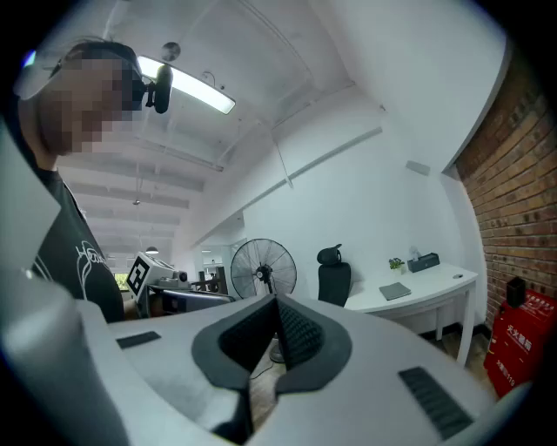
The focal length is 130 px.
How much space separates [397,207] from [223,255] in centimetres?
389.5

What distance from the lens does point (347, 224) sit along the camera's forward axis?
118.2 centimetres

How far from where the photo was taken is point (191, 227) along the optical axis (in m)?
3.711

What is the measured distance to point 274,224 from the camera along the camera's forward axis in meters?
1.736

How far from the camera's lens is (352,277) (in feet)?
3.596

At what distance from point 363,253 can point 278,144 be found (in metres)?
1.790

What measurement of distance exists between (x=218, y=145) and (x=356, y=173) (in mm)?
2446

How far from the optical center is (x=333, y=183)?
1295 millimetres

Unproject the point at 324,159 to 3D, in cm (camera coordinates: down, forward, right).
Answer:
(-75.4, 137.4, 52.4)

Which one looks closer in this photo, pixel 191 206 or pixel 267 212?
pixel 267 212

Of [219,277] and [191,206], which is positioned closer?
[219,277]

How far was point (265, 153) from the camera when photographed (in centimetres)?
190.7

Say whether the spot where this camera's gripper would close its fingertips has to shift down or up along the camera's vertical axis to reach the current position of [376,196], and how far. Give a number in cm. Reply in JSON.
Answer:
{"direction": "up", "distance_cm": 32.1}

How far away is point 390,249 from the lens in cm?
92.6

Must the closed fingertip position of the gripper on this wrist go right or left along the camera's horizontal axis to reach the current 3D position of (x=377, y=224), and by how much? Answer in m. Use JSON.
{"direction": "right", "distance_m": 0.892}

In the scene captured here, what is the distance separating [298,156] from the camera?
152.5cm

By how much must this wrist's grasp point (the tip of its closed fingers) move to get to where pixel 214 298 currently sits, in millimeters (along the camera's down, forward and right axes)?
(55, 62, -87)

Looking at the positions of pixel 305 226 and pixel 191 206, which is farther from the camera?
pixel 191 206

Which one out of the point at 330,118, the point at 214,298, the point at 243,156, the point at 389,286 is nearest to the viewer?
the point at 214,298

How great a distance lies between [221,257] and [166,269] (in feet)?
12.785

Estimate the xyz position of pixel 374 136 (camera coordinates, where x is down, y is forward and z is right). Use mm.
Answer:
(-931, 1033, 1003)

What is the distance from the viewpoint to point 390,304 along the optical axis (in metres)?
0.482

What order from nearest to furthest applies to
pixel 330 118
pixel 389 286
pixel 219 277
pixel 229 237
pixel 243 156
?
1. pixel 389 286
2. pixel 330 118
3. pixel 243 156
4. pixel 219 277
5. pixel 229 237

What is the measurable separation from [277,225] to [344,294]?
3.722 ft

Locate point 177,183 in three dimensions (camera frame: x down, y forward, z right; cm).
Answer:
(-105.5, 274.1, -252.1)

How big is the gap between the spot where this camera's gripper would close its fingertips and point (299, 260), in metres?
1.420

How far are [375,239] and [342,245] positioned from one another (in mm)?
312
